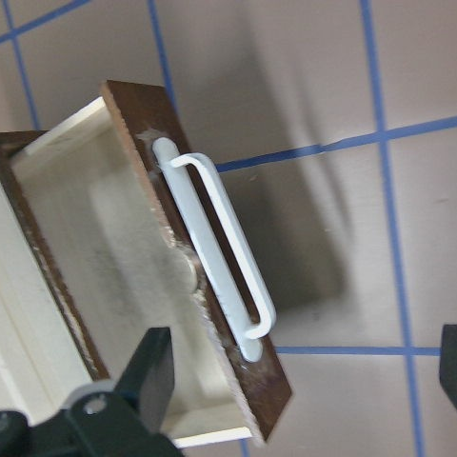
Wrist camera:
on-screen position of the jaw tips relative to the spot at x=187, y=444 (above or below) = above
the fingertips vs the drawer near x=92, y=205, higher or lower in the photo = lower
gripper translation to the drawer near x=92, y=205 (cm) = left: 19.6, then up: 0.2, then forward: 28.2
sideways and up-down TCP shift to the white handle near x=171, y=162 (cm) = left: 9.7, then up: 4.8
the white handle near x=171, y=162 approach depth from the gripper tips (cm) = 20.6
